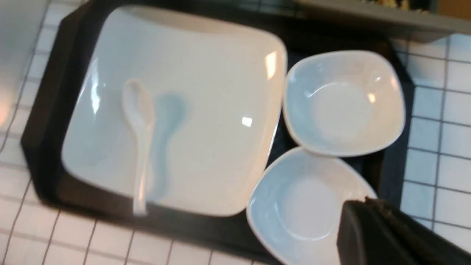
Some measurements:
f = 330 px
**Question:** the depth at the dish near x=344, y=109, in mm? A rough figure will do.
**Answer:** 412 mm

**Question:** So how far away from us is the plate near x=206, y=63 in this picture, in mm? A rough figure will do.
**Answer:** 430 mm

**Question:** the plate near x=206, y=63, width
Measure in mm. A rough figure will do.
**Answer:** 250 mm

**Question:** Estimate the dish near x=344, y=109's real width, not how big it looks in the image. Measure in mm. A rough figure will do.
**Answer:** 133 mm

